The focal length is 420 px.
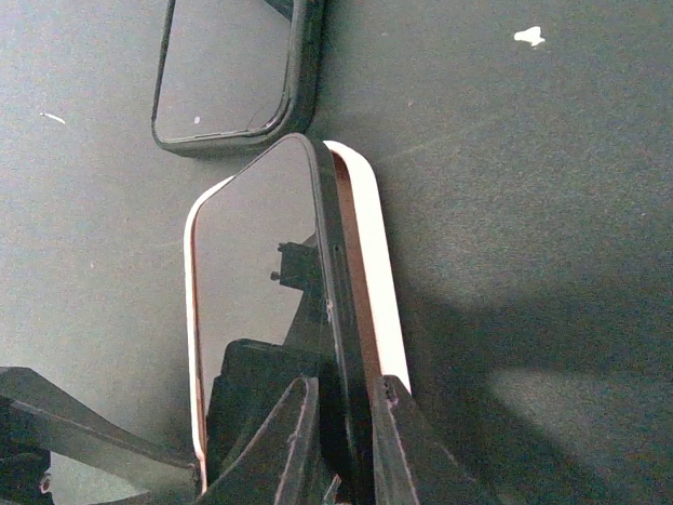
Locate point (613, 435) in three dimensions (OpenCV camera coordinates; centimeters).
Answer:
(5.5, 3.7, 8.4)

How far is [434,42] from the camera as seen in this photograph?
0.116 m

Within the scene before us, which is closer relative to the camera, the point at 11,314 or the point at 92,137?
the point at 92,137

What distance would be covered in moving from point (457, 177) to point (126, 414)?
0.168m

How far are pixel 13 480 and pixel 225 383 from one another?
0.238 ft

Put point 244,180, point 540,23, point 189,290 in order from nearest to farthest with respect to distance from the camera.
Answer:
point 540,23 → point 244,180 → point 189,290

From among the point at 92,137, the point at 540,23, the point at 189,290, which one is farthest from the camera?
the point at 92,137

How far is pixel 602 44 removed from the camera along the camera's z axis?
9.3cm

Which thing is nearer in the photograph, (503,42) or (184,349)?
(503,42)

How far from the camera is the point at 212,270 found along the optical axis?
15.0 centimetres

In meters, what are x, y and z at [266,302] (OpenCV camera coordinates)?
(-0.020, 0.014, 0.121)

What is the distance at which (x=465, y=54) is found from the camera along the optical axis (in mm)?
110

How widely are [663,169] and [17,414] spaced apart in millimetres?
182

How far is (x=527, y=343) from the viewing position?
9.5 cm

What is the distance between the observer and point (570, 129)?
0.309 feet

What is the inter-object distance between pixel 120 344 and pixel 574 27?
0.661 feet

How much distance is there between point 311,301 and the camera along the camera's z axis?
0.344 feet

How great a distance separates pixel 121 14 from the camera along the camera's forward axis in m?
0.223

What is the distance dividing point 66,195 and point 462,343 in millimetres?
235

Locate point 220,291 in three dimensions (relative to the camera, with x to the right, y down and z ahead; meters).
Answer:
(-0.039, 0.013, 0.144)

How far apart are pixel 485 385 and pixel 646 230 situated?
0.047m

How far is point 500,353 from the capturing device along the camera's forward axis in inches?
3.84

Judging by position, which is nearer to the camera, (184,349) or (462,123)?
(462,123)
